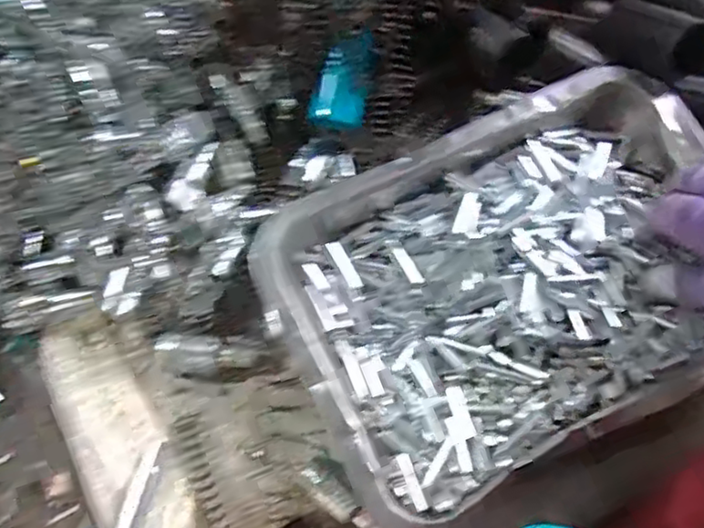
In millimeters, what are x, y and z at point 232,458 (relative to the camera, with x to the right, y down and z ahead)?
(-61, 101, 347)

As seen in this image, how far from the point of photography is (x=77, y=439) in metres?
0.364

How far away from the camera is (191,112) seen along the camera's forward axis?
41.3cm

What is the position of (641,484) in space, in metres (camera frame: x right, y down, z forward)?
(0.200, 0.153, 0.432)

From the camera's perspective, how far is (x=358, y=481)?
1.010ft

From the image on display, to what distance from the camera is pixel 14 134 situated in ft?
1.336

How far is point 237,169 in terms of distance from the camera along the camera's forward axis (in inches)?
16.33

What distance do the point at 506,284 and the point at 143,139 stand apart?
0.765ft

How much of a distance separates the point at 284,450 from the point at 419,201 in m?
0.151

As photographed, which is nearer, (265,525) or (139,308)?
(265,525)

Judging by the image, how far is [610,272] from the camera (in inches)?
13.44

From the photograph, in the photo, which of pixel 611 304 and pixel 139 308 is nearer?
pixel 611 304

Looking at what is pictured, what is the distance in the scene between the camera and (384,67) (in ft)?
1.260

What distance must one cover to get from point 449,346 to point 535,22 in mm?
214

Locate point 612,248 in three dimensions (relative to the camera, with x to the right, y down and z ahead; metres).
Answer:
(0.144, -0.009, 0.346)

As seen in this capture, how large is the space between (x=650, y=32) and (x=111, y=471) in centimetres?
38.3

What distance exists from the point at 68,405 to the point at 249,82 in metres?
0.214

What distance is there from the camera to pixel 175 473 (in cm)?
34.6

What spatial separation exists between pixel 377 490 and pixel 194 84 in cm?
26.3

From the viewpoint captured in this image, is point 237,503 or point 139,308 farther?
point 139,308

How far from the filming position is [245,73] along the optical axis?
415 mm
